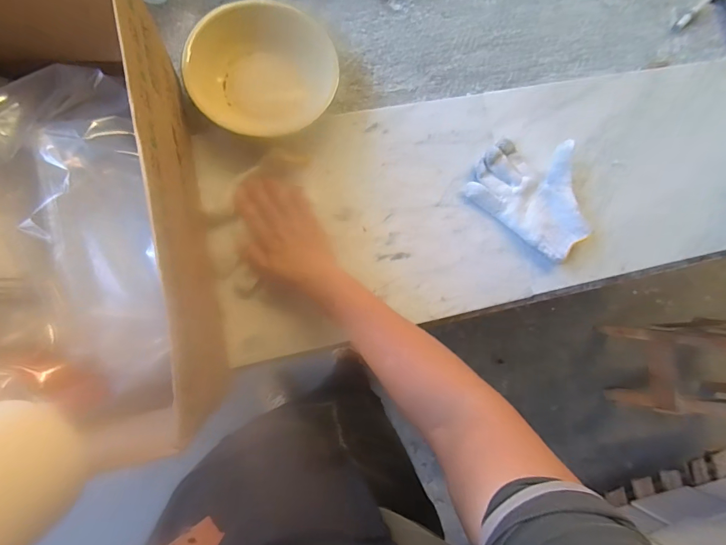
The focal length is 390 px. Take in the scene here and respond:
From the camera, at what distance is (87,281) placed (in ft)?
1.340

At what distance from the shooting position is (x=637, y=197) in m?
0.609

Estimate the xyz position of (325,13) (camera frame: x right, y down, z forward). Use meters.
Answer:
(-0.054, -0.367, 0.563)

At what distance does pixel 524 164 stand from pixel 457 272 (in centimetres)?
18.0

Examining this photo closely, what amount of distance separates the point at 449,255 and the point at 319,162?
22.3cm

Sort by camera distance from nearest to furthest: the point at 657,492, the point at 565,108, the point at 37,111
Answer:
the point at 37,111, the point at 565,108, the point at 657,492

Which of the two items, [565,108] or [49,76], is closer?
[49,76]

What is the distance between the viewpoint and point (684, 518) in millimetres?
1274

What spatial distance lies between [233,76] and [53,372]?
1.381 feet

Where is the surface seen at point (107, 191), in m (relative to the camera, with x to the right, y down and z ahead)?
(-0.271, -0.085, 0.410)

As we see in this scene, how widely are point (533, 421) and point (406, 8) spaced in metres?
1.660

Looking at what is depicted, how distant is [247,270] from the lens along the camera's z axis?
48.7 centimetres

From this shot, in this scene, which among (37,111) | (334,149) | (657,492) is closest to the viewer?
(37,111)

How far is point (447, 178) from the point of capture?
1.851 ft

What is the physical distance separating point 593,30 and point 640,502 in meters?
1.583

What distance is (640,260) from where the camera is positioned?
603 millimetres

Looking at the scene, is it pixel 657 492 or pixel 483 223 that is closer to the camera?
pixel 483 223

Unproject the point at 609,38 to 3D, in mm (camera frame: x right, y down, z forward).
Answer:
(386, -367, 634)

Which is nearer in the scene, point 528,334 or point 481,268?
point 481,268

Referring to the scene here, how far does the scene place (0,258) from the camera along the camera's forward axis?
38.0 centimetres

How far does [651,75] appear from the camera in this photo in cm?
63.6

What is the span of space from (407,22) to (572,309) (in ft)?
4.568

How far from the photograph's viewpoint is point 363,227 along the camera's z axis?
1.748 ft
